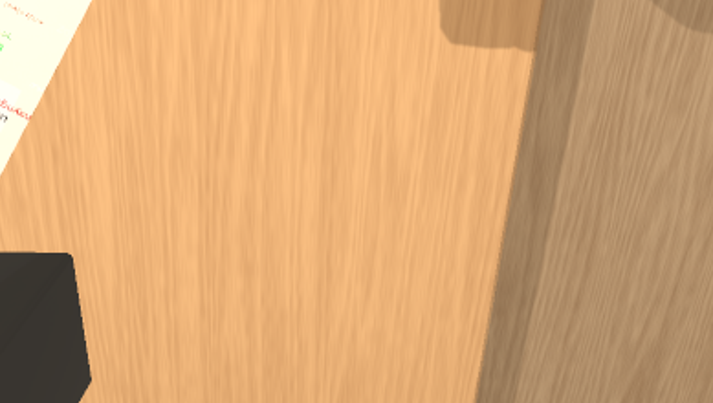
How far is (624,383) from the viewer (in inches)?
65.05

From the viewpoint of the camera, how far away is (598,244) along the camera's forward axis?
1496mm

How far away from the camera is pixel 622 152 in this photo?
4.613 ft

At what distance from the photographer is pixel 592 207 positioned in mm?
1460

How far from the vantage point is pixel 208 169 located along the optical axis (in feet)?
1.774

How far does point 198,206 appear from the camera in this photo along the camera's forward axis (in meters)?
0.554

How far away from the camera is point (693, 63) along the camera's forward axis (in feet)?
4.345
